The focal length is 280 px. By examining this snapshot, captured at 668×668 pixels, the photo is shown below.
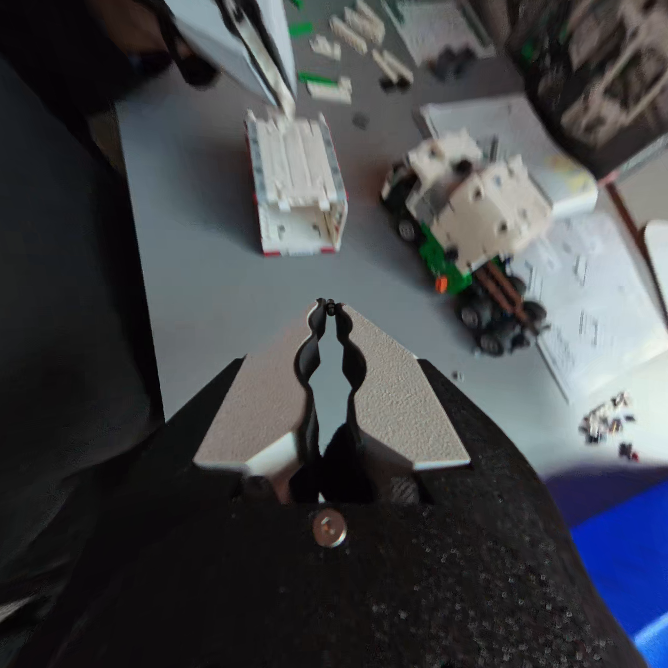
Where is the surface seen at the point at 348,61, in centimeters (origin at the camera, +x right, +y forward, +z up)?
(1.8, 35.7, 34.7)

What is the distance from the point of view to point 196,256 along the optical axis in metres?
0.262

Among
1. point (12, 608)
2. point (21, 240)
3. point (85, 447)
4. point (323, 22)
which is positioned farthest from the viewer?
point (323, 22)

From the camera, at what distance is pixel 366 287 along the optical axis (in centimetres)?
28.6

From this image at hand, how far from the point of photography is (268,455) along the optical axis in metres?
0.066

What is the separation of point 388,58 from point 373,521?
507 mm

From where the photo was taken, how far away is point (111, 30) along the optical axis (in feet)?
0.793

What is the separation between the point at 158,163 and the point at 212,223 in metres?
0.083

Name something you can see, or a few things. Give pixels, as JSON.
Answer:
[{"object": "tiny black pin", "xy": [329, 309]}]

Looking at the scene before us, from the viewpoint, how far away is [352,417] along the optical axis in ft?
0.245

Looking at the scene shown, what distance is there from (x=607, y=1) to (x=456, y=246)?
1.123ft

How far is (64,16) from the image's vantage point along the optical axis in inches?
8.91

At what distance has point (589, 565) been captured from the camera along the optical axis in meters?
0.210

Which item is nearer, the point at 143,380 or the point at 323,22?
the point at 143,380

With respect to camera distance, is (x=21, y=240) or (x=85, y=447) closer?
(x=21, y=240)

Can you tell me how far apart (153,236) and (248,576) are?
294mm

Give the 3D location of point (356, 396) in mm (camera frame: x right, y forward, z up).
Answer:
(6, 81, -18)

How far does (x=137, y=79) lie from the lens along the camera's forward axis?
0.283 m
